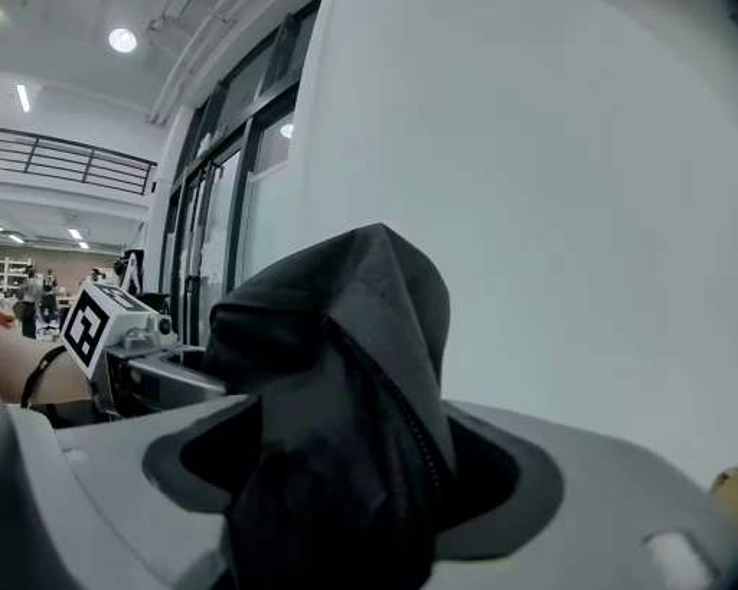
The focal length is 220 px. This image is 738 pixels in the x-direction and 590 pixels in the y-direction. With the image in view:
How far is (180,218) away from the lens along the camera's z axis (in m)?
2.048

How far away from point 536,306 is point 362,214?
463 mm

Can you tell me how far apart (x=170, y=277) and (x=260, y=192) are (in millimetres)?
1830

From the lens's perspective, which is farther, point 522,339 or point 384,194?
point 384,194

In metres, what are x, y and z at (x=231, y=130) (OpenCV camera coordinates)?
(-1.206, -1.525, 1.462)

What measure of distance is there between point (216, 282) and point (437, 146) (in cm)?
177.2

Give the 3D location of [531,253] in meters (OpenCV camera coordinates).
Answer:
(0.328, -0.082, 0.394)

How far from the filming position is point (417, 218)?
508mm

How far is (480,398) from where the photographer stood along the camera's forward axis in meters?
0.420

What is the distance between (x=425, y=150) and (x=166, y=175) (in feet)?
13.757

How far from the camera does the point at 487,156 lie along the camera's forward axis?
16.94 inches

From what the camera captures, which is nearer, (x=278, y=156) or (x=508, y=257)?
(x=508, y=257)

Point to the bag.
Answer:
(336,361)

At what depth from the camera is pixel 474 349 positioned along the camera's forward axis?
439 mm

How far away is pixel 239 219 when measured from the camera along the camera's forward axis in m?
1.382

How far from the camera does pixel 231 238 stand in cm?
134.2

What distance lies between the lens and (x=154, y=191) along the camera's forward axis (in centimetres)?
228.5

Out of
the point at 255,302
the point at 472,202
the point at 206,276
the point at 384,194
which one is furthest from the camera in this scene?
the point at 206,276
